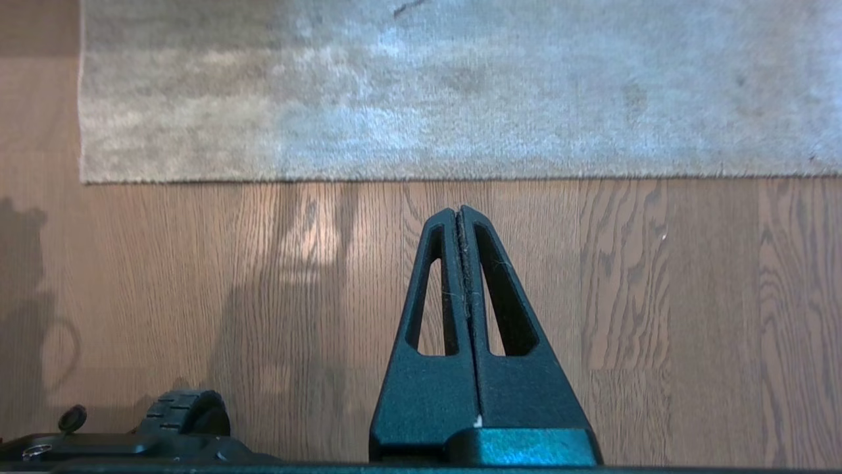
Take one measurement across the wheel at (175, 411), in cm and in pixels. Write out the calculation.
True span ~ 10.0 cm
Edges: (147, 411), (226, 413)
Apparent span = sqrt((226 - 147)**2 + (413 - 411)**2) = 79 px
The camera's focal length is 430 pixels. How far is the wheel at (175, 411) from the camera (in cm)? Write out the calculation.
Depth = focal length * true span / apparent span = 430 * 10.0 / 79 = 54.4 cm
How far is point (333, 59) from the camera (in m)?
0.610
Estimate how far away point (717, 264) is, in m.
0.592
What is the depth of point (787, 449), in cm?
58.3
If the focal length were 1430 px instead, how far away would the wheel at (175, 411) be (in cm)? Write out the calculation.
Depth = focal length * true span / apparent span = 1430 * 10.0 / 79 = 181.0 cm
